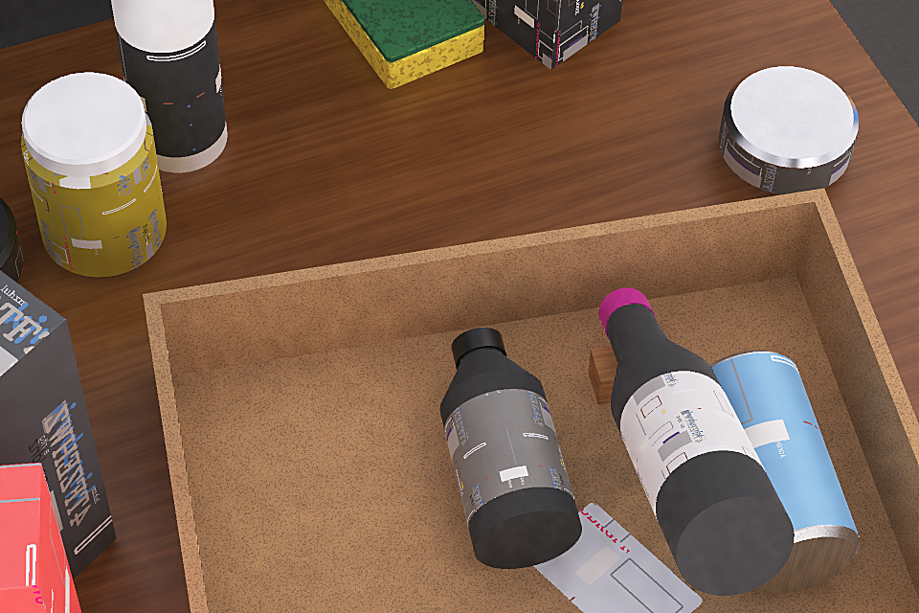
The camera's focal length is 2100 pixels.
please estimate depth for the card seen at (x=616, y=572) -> 115.8 cm
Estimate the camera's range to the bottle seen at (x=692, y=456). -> 104.6 cm
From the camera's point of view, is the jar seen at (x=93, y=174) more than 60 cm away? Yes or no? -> yes
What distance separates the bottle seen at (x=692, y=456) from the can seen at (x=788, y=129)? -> 33.3 cm
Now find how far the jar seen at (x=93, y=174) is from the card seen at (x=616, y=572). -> 37.1 cm
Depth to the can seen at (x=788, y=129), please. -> 130.8 cm
